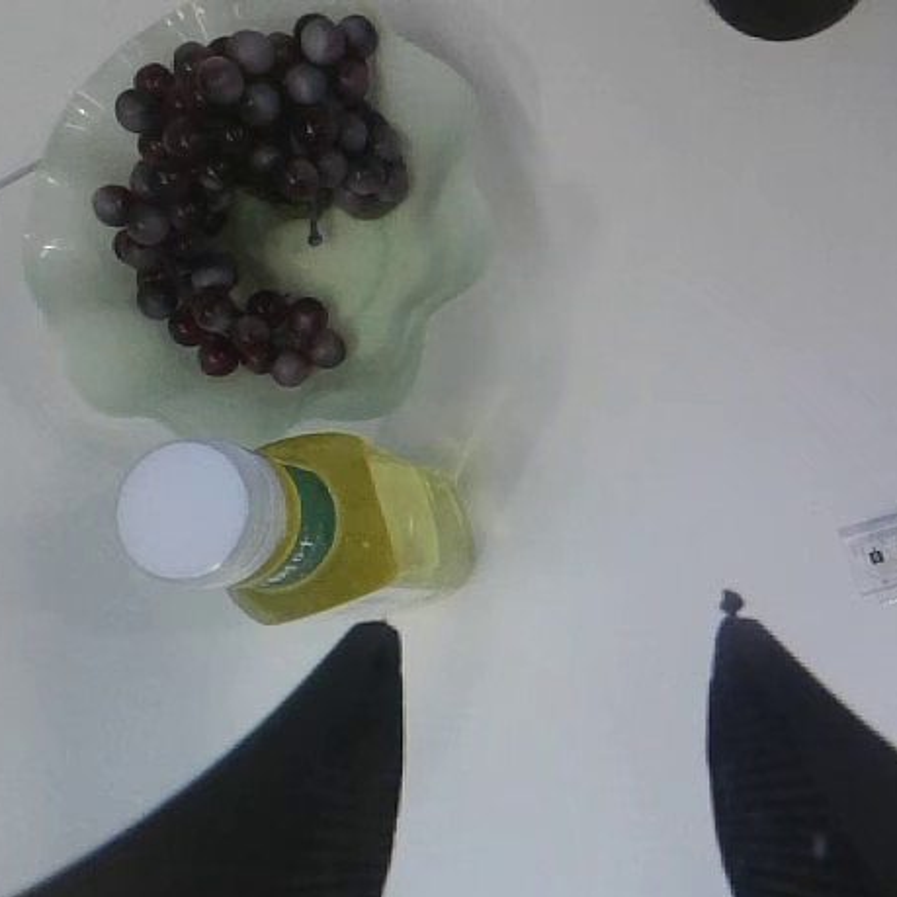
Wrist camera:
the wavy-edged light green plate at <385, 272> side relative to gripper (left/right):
Left.
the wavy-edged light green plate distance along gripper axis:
14.7 inches.
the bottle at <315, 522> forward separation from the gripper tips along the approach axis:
6.5 inches.
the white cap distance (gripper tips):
6.5 inches.
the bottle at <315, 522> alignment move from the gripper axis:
Left: 2.8 inches, down: 2.3 inches.
